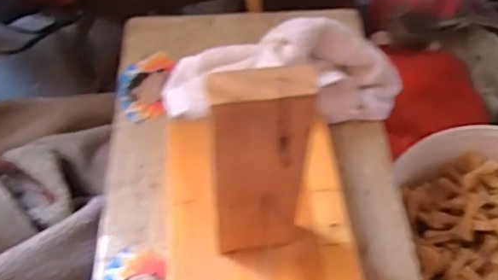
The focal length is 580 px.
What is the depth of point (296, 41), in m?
0.51
